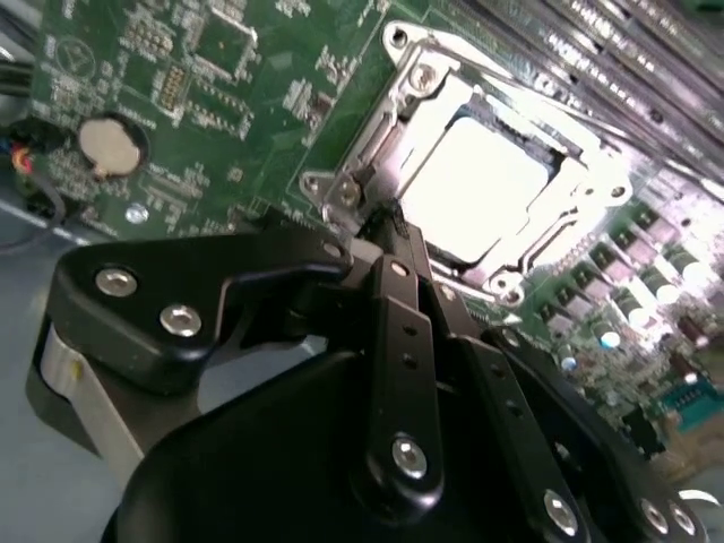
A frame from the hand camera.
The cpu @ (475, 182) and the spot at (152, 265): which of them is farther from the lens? Looks like the cpu @ (475, 182).
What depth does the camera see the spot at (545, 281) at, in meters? Depth: 0.183 meters.
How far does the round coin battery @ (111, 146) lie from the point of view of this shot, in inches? 6.0 inches from the camera.
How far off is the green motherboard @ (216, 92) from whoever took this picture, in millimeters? I'd say 147 millimeters.
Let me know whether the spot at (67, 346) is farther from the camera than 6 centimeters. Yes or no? yes
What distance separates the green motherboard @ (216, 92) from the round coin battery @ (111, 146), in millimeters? Close to 42 millimeters.
